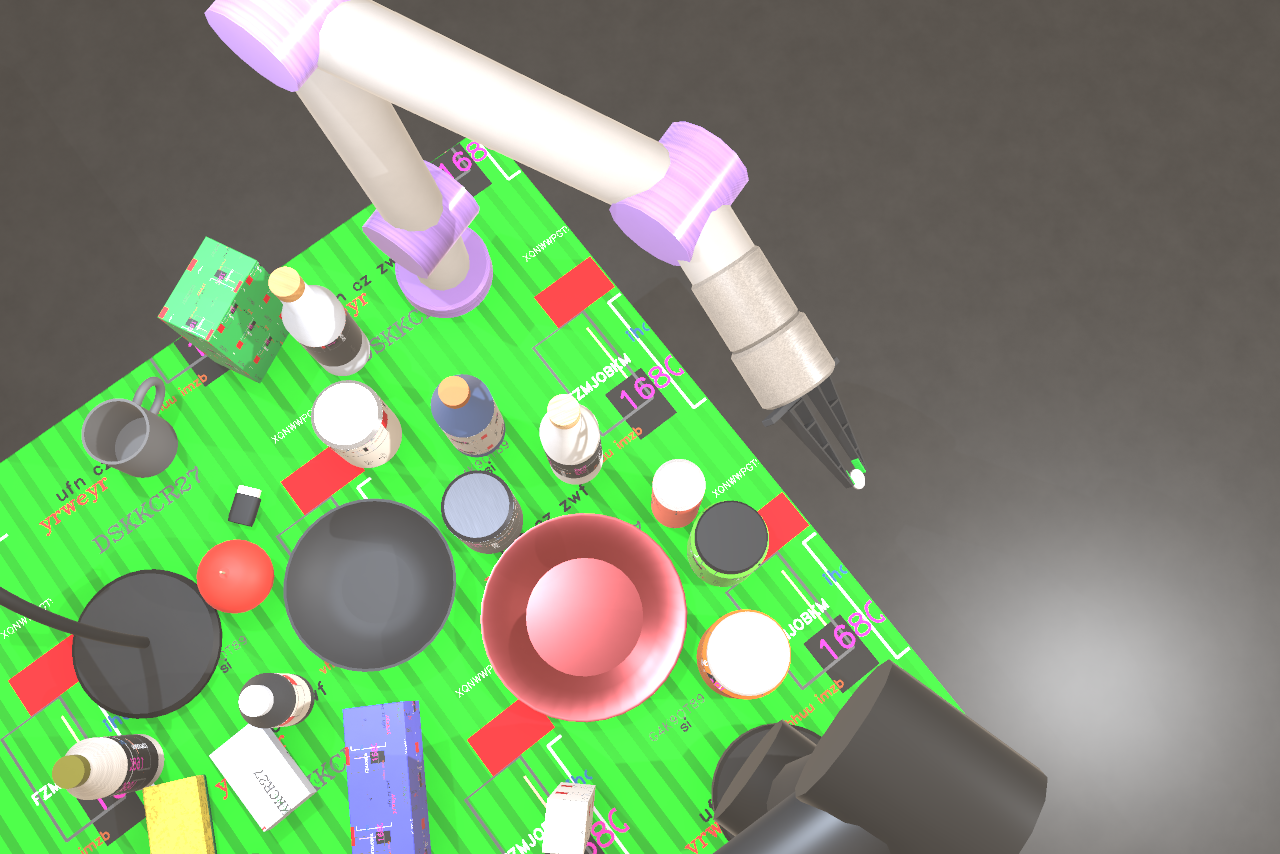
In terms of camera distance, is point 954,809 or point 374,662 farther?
point 374,662

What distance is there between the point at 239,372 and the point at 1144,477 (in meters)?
1.43

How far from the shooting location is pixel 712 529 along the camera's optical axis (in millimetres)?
1164

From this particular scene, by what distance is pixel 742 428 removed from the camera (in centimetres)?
194.8

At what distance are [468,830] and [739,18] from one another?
150.7 cm

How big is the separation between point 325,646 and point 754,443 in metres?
0.90

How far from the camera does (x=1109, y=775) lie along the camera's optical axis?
1.83 metres

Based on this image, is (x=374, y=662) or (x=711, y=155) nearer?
(x=711, y=155)

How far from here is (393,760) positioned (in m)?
1.15

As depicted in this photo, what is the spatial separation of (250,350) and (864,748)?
2.718 feet

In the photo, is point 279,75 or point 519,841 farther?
point 519,841

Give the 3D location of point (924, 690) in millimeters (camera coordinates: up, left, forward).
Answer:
(-170, -183, 754)

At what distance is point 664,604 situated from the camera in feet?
4.13

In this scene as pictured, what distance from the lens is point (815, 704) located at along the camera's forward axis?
124.9cm

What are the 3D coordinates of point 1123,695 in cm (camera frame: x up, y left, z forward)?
(-42.5, -76.5, 185.4)

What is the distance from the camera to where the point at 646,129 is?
206.6 cm

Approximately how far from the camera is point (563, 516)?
1.27m
